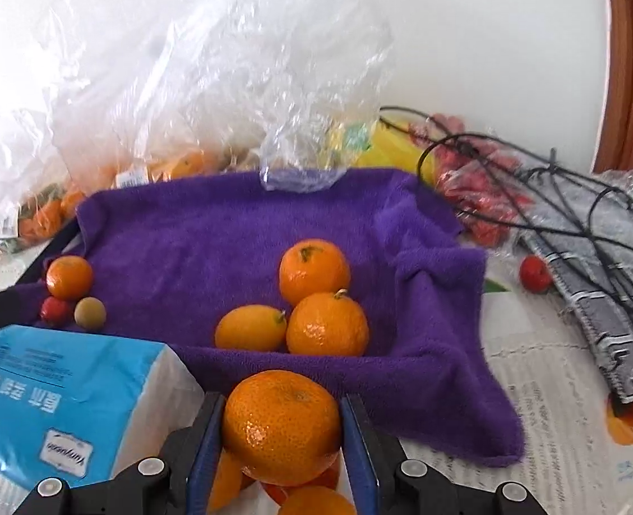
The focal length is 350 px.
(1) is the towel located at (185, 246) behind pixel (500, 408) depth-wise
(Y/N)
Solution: Y
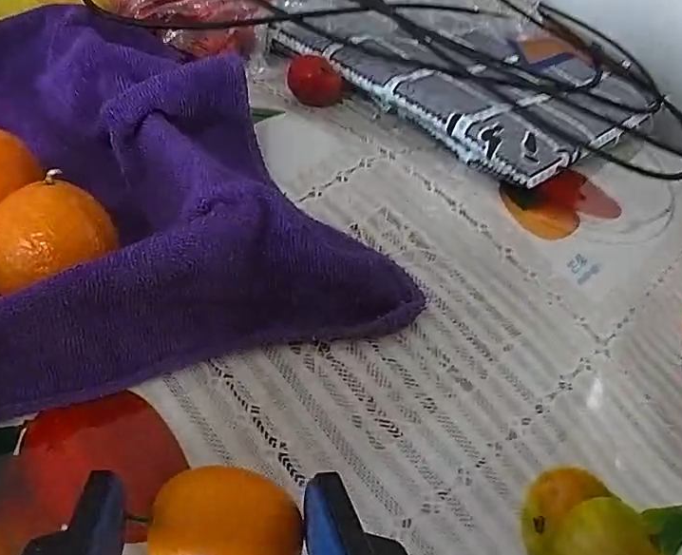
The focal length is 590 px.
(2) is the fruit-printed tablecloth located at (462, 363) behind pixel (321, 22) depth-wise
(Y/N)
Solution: N
